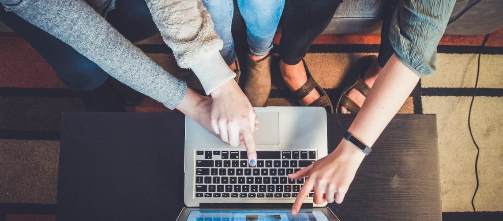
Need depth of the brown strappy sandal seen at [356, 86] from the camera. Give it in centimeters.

112.8 cm, roughly.

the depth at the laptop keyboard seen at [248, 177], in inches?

It's roughly 28.1 in from the lens.

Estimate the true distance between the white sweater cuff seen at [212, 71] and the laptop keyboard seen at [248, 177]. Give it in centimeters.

Close to 24.2 cm.

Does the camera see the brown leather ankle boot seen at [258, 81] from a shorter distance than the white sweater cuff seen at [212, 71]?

No

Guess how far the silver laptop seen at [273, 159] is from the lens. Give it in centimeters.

Close to 71.0 cm.

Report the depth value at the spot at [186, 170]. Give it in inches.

Depth: 27.7 in.

